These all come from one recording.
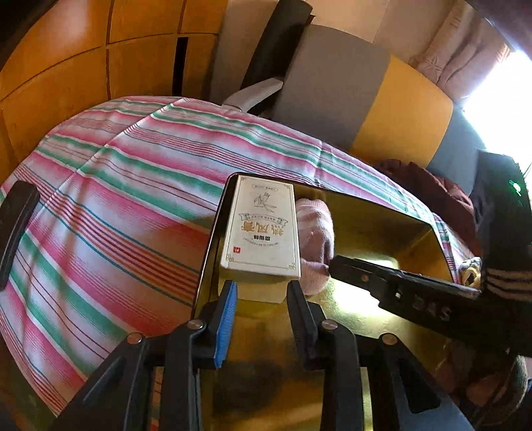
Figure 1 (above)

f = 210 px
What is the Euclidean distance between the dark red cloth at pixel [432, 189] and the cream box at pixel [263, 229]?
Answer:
Around 598 millimetres.
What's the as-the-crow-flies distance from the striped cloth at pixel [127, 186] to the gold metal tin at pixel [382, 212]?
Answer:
Around 288 millimetres.
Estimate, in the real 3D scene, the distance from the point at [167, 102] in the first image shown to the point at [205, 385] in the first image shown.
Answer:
Around 469 millimetres.
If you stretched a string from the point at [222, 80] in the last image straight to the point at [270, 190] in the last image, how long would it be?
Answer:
Around 1118 millimetres.
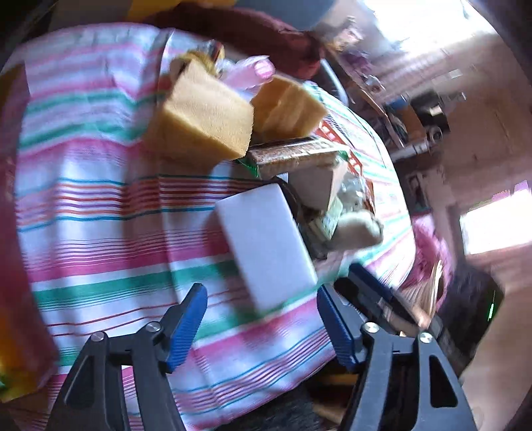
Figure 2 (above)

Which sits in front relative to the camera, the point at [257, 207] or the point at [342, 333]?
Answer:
The point at [342, 333].
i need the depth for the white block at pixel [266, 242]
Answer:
Around 166 millimetres.
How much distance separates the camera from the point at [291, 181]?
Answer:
Around 217 millimetres.
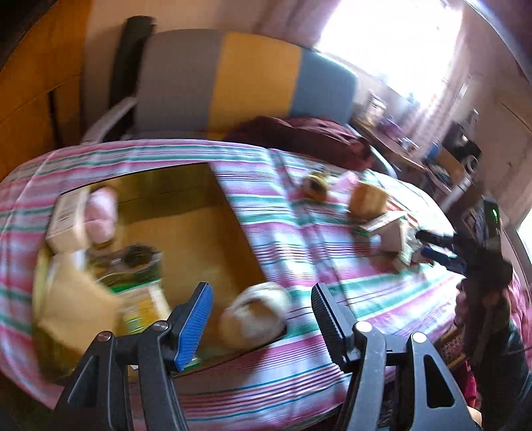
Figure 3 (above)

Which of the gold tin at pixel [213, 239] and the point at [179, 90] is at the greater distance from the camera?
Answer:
The point at [179, 90].
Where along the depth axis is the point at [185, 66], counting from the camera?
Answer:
Around 618 millimetres.
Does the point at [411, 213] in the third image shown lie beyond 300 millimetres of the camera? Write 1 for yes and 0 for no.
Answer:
1
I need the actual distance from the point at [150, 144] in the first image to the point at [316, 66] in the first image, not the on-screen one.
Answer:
Around 734 millimetres.
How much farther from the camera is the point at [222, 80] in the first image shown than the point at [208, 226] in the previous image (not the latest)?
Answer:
731 millimetres.
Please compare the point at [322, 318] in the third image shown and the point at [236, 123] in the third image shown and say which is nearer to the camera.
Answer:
The point at [322, 318] in the third image shown.
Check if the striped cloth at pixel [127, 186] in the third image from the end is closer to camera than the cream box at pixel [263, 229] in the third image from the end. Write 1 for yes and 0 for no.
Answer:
0
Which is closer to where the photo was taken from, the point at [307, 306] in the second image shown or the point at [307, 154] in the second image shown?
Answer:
The point at [307, 154] in the second image shown.
